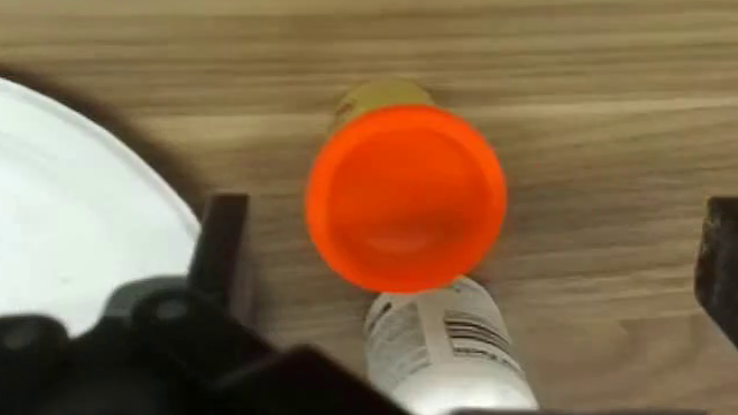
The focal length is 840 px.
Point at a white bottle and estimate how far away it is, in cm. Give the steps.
Position in the image: (440, 355)
Edge pixels: (366, 360), (510, 342)
Size in pixels = √((510 - 366)² + (360 - 342)²) = 145 px
Actual size ≈ 4.4 cm
Depth = focal length × actual size / size in pixels = 840 × 4.4 / 145 = 25.5 cm
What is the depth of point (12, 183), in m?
0.270
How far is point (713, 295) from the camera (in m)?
0.155
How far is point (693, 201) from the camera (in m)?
0.279
